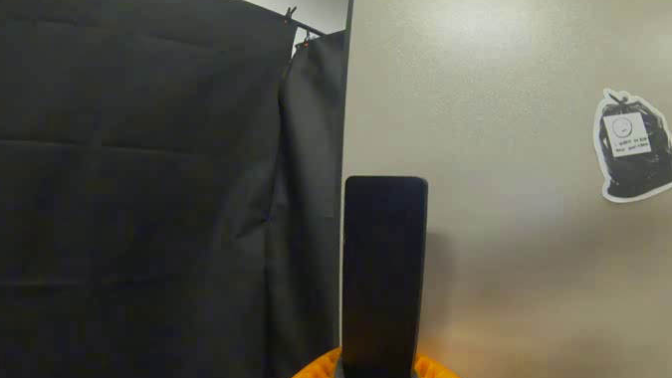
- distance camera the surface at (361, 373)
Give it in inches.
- About 4.4 in
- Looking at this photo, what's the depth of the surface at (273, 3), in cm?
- About 125.3 cm
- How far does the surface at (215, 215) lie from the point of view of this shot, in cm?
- About 77.4 cm
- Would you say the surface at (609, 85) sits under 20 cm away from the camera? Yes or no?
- Yes
